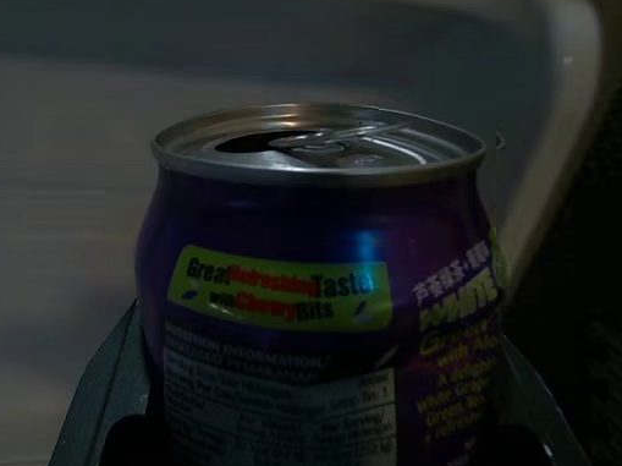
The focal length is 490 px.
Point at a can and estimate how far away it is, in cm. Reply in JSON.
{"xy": [319, 288], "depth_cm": 5.6}
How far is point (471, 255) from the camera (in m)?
0.064
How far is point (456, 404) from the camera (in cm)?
6.2
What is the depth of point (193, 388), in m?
0.061
